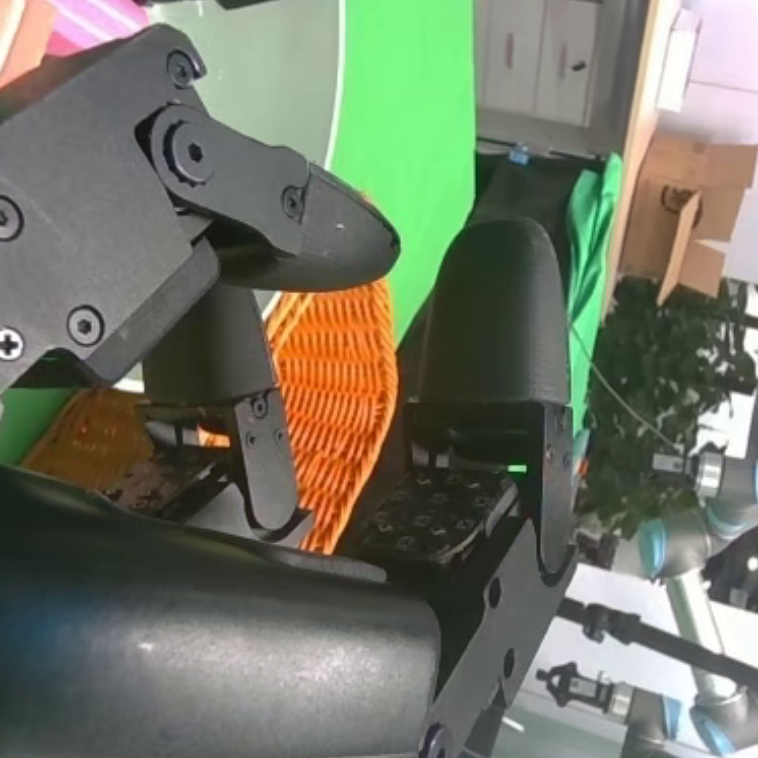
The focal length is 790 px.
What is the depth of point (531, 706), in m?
1.555
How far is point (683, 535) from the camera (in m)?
1.580
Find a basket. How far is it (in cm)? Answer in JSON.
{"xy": [332, 340], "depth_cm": 48.0}
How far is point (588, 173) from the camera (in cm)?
127.9
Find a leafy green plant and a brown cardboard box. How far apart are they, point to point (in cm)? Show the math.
Leafy green plant: pixel (675, 360), depth ~ 429.4 cm
Brown cardboard box: pixel (693, 183), depth ~ 226.6 cm
Difference across the image ~ 62.5 cm
Depth difference = 429.4 - 226.6 = 202.8 cm
Distance = sqrt(difference across the image**2 + depth difference**2) = sqrt(62.5**2 + 202.8**2) = 212.2 cm
